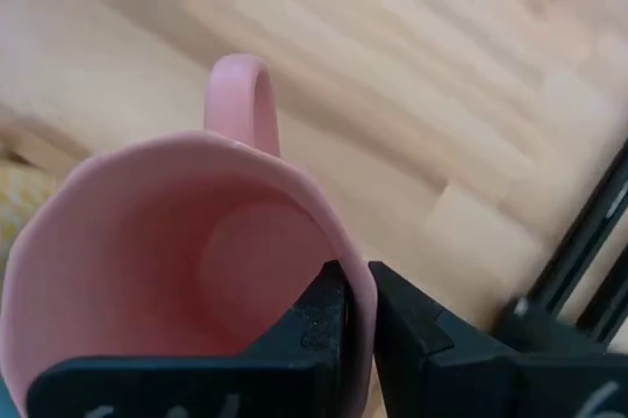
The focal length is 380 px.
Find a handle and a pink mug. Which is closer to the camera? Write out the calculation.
Handle: pixel (238, 98), depth: about 11.0 cm
Pink mug: pixel (182, 238), depth: about 13.6 cm
Depths: 11.0 < 13.6
Closer: handle
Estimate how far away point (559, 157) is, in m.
0.333
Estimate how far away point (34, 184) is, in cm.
24.7
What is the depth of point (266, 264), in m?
0.149
